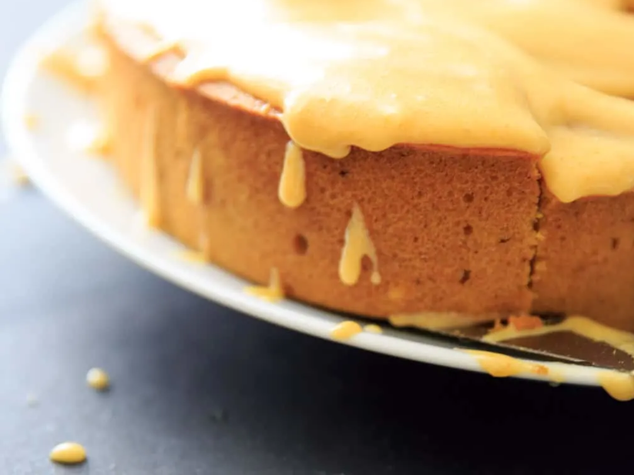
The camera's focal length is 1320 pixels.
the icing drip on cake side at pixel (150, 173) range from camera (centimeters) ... 37
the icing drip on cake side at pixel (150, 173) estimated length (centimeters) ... 3
